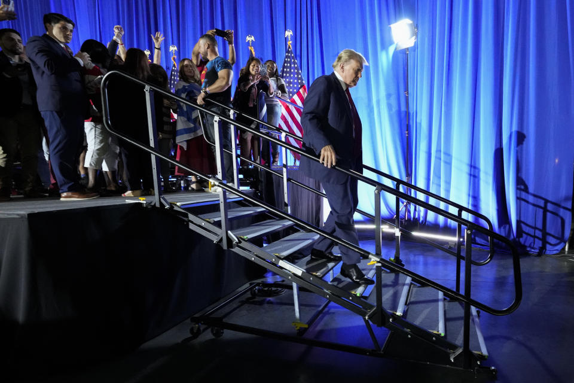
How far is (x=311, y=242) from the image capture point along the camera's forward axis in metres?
2.70

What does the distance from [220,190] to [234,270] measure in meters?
1.56

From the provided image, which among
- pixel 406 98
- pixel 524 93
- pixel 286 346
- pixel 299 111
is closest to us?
pixel 286 346

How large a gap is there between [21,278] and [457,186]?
5274mm

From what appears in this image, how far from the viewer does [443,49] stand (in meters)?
5.20

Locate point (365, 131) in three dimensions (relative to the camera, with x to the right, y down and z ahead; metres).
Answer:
(1.42, -1.08, 6.14)

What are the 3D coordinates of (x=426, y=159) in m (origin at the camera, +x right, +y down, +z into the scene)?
(2.27, -0.52, 5.52)

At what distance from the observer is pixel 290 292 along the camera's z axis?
131 inches

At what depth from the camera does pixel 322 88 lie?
225 centimetres

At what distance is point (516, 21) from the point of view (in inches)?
175

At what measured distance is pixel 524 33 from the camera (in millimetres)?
4453

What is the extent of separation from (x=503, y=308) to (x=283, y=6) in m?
6.32

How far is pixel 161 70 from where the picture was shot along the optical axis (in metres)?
3.46

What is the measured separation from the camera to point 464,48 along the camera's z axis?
16.3 feet

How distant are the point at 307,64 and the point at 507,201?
163 inches

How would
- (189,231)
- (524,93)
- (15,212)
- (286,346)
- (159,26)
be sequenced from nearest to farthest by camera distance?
(15,212)
(286,346)
(189,231)
(524,93)
(159,26)

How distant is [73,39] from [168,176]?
714cm

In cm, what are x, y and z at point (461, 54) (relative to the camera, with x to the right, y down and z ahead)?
(258, -202, 499)

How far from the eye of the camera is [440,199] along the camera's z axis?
2654 millimetres

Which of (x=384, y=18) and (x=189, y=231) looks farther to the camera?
(x=384, y=18)

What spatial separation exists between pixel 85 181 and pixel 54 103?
241 cm

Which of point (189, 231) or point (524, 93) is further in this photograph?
point (524, 93)

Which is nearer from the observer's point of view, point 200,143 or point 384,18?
point 200,143
